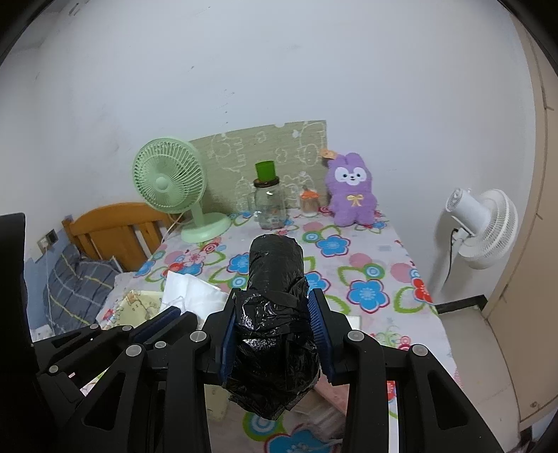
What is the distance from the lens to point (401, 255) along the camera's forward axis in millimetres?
444

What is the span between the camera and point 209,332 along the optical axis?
0.261 feet

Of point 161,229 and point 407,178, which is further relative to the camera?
point 161,229

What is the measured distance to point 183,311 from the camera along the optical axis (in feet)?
0.493

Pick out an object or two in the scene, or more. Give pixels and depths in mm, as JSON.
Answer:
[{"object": "black plastic-wrapped roll", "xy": [274, 280], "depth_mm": 105}]

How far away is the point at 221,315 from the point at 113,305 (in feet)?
1.733

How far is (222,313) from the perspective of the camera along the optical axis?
93 mm

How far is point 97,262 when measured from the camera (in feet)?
2.785

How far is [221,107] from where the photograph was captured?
0.603 meters

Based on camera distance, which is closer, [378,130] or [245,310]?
[245,310]

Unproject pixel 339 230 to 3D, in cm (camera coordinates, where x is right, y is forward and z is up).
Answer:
(16.5, 57.6, -0.9)

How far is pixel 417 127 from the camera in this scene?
0.555 meters

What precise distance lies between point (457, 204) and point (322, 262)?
0.481 m

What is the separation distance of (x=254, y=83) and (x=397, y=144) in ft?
1.598

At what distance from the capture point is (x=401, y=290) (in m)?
0.354

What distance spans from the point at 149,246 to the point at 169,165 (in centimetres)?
56.0

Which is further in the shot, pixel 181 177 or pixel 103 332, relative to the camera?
pixel 181 177

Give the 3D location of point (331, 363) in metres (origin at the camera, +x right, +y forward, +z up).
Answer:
(0.019, 0.064, -0.047)
